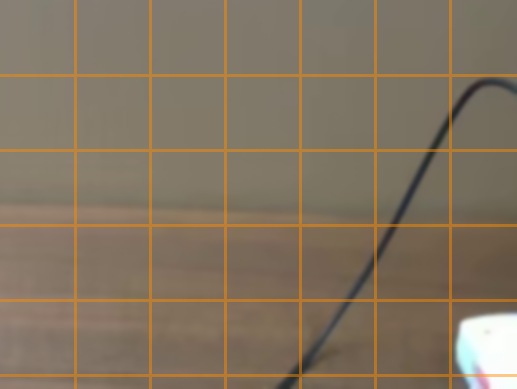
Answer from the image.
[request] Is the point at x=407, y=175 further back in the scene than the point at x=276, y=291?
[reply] yes
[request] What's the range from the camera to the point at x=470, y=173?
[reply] 62.9 centimetres
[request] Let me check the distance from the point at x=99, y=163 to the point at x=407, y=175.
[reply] 24.2 centimetres
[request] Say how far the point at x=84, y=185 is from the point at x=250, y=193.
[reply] 13.4 centimetres
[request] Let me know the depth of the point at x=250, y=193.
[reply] 65.3 centimetres
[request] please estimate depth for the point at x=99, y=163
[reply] 65.4 centimetres
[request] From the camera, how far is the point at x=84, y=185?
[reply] 66.3 centimetres
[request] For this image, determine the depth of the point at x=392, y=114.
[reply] 61.7 centimetres
